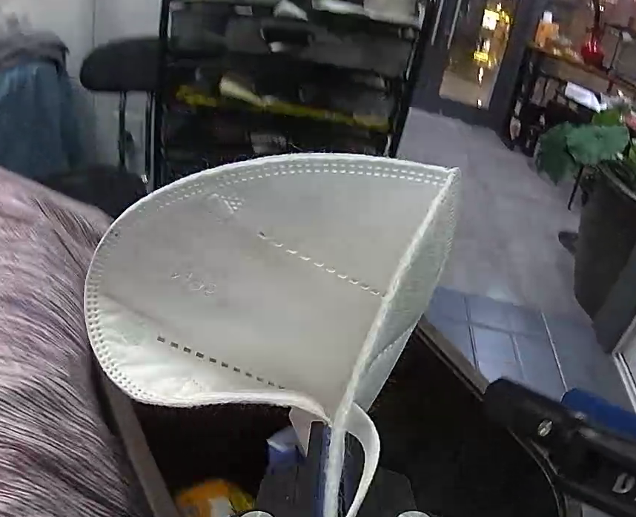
Operator: Depth-wise, the point at (119, 406) or the point at (528, 12): which comes first? Use a full sentence.
Robot: Of the point at (119, 406) and the point at (528, 12), the lower depth value goes to the point at (119, 406).
Operator: Check which of the point at (173, 288) and the point at (534, 493) is farther from the camera. Use a full sentence.
Robot: As for the point at (173, 288) and the point at (534, 493), the farther away is the point at (534, 493).
Operator: In this picture, how far from the camera is the point at (461, 166)? Use a full sentence.
Robot: From where the picture was taken, the point at (461, 166) is about 287.0 cm away.
Operator: Measure the straight-line distance from the point at (534, 493) to the point at (461, 166). Use a full sentence.
Robot: The point at (534, 493) and the point at (461, 166) are 287.2 cm apart.
Operator: Which of the point at (540, 229) and the point at (60, 38) is at the front, depth-wise? Use a full sentence.
Robot: Of the point at (540, 229) and the point at (60, 38), nearest the camera position is the point at (60, 38).
Operator: how far is the point at (528, 12) from the point at (119, 406) in real life
Use a full sentence.
Robot: The straight-line distance between the point at (119, 406) and the point at (528, 12) is 427.8 cm.
Operator: Distance of the point at (540, 229) relative to the point at (173, 288)? Use a full sentence.
Robot: The distance of the point at (173, 288) from the point at (540, 229) is about 249.1 cm.
